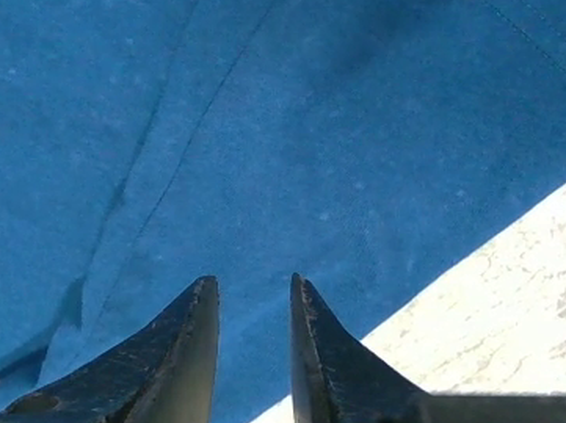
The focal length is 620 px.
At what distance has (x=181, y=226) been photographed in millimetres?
210

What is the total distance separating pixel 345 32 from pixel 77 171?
0.097 m

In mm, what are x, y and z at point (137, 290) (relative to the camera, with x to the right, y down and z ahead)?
(-54, 29, 225)

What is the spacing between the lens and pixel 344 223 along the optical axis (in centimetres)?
21.1

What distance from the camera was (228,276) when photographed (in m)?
0.222

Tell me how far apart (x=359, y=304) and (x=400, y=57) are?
9.4 centimetres

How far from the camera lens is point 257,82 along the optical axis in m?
0.183

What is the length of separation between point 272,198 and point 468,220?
67 millimetres

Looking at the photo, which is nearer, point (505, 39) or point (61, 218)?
point (505, 39)

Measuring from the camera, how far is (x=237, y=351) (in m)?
0.242

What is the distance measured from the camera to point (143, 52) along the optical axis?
180 mm

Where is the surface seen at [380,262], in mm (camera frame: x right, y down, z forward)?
(35, 18, 220)

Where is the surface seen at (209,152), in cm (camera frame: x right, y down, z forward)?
(-2.3, -1.9, 19.6)

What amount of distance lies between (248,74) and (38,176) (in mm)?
79

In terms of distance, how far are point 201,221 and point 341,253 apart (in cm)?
5.0

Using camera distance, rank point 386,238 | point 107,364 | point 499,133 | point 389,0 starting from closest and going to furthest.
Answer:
point 107,364 < point 389,0 < point 499,133 < point 386,238

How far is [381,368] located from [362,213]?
121 millimetres

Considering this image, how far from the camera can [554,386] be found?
26.5 cm

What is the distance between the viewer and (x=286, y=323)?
0.234m

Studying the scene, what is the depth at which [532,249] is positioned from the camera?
8.78 inches

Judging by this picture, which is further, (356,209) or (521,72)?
(356,209)

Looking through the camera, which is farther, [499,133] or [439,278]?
[439,278]

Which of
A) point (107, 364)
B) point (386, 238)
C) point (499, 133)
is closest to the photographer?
point (107, 364)
